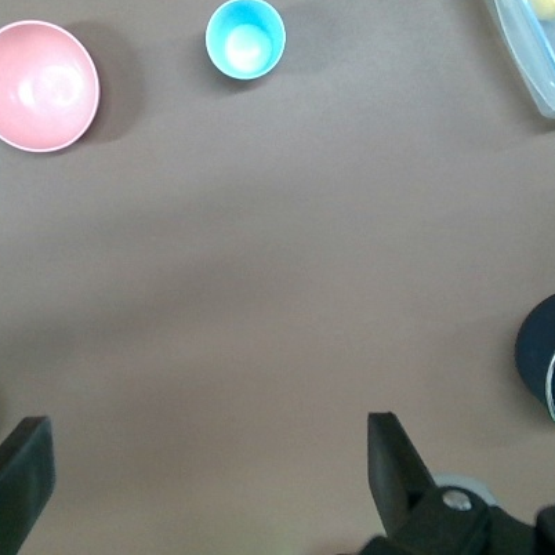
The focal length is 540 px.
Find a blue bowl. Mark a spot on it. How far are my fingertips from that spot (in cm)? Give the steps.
Where the fingertips would meet: pixel (212, 420), depth ≈ 16.4 cm
Blue bowl: pixel (246, 36), depth ≈ 58.3 cm
Ahead = object depth - fingertip depth = 58.3 - 16.4 = 41.9 cm
Right of the fingertips ≈ 0.9 cm
Down from the fingertips ≈ -26.7 cm
Distance = sqrt(ahead^2 + right^2 + down^2) = sqrt(41.9^2 + 0.9^2 + (-26.7)^2) = 49.7 cm
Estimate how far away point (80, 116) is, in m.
0.60
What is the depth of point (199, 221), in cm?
63.0
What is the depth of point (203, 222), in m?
0.63
